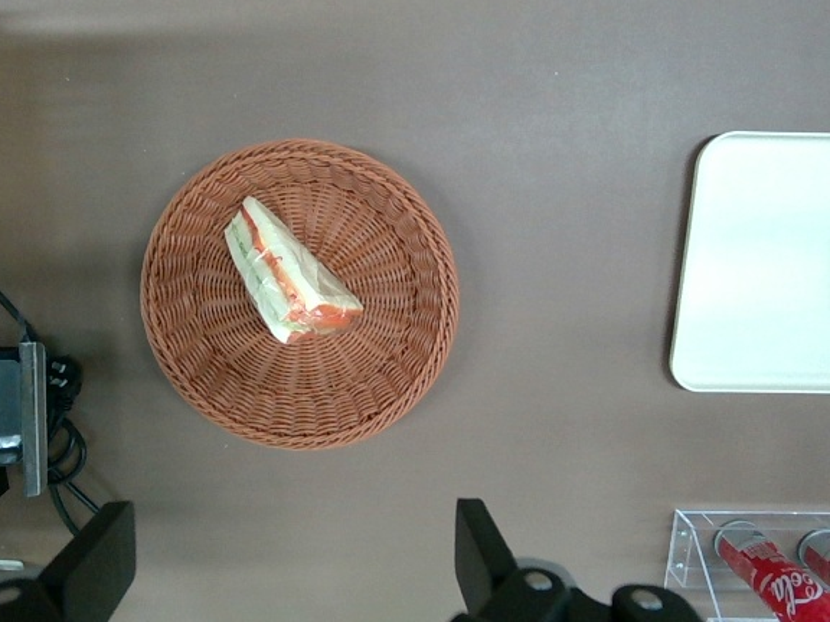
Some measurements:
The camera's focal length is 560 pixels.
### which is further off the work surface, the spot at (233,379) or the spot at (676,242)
the spot at (233,379)

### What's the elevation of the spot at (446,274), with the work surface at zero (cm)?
5.6 centimetres

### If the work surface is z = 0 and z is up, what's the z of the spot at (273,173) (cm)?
3.3 centimetres

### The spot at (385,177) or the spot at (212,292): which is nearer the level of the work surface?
the spot at (212,292)

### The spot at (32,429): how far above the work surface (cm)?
7.8 centimetres

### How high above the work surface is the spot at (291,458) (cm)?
0.0 centimetres

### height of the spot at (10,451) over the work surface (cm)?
5.7 centimetres

